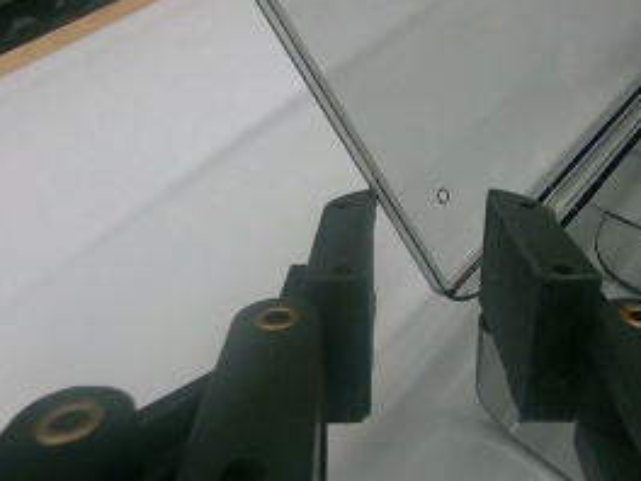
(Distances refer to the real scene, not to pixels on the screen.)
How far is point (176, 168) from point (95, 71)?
0.100 meters

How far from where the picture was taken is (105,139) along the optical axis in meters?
0.244

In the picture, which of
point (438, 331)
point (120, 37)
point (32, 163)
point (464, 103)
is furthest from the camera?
point (120, 37)

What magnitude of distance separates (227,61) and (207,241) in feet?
0.393

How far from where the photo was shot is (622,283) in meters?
0.146

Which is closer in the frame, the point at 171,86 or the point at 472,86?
the point at 472,86

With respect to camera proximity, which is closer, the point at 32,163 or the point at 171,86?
the point at 32,163

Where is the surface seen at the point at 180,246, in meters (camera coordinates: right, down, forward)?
(-0.048, 0.002, 0.193)

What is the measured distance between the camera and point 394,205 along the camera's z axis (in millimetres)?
95

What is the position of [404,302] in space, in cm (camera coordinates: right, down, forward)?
(2.6, 1.9, 16.1)

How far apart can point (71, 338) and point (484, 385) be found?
129 mm

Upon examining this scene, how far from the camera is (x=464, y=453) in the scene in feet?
0.421

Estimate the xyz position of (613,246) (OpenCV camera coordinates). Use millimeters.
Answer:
(83, 2, 140)

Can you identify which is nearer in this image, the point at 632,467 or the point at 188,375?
the point at 632,467

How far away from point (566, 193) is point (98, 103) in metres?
0.227

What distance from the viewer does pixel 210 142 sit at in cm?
23.1

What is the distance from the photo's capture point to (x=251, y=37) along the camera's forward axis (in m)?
0.284

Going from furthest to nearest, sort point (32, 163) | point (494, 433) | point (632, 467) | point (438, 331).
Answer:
point (32, 163)
point (438, 331)
point (494, 433)
point (632, 467)

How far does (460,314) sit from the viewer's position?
0.155 meters

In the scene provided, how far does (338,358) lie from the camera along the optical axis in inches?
2.85

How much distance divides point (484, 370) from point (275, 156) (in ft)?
0.449

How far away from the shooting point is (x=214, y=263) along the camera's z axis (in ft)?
0.608

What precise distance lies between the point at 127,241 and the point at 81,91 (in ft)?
0.376
